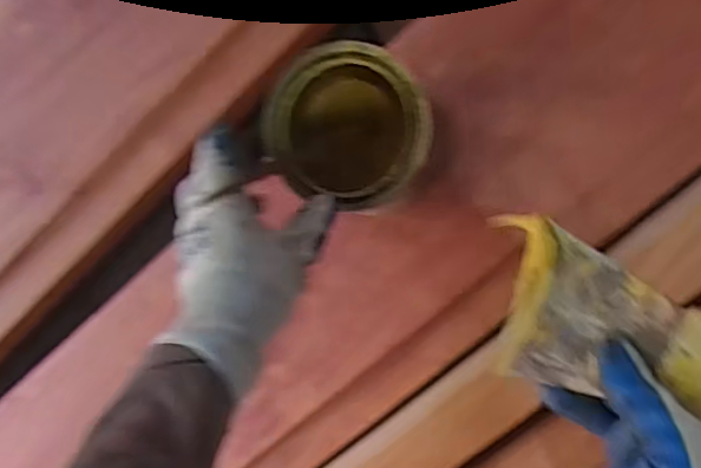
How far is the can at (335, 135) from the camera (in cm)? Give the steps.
Edges: (258, 125), (433, 125)
Physical size ≈ 13.1 cm
Size in pixels = 433 - 258 = 175 px
Focal length ≈ 660 px
Distance = focal length · physical size / size in pixels = 660 · 13.1 / 175 = 49.4 cm
